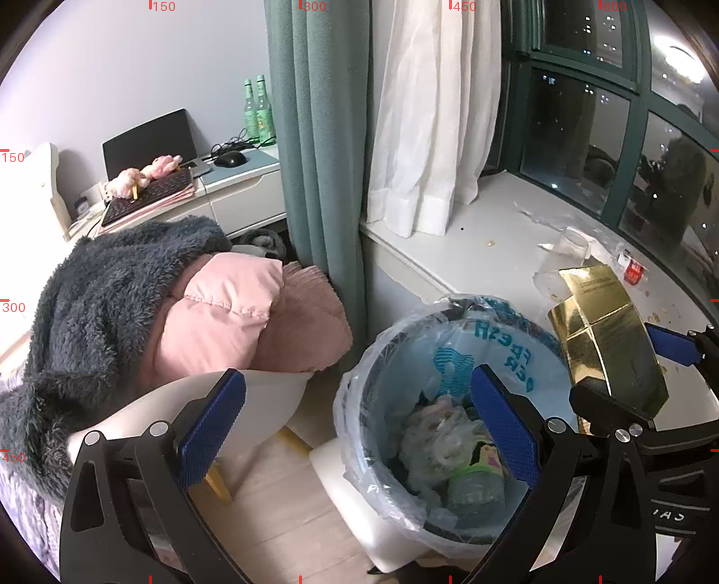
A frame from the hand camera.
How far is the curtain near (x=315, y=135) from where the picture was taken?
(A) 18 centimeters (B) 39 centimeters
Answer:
(B) 39 centimeters
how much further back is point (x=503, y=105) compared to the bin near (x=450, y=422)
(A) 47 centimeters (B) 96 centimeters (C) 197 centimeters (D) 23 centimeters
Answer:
(A) 47 centimeters
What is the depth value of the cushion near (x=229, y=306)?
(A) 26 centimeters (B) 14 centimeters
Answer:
(A) 26 centimeters
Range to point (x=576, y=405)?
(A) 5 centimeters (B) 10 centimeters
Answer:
(B) 10 centimeters
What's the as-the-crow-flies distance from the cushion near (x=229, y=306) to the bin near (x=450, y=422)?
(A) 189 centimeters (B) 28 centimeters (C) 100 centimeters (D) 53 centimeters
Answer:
(B) 28 centimeters
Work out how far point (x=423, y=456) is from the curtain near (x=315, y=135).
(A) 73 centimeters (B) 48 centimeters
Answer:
(B) 48 centimeters
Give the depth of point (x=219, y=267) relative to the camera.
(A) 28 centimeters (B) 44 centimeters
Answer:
(A) 28 centimeters
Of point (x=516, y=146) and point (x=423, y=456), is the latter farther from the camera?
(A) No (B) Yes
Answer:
(A) No
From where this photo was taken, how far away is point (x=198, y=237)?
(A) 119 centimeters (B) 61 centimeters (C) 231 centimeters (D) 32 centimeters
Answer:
(D) 32 centimeters
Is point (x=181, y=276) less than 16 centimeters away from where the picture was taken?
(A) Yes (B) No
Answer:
(B) No
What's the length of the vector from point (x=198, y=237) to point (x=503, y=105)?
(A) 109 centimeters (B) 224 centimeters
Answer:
(A) 109 centimeters
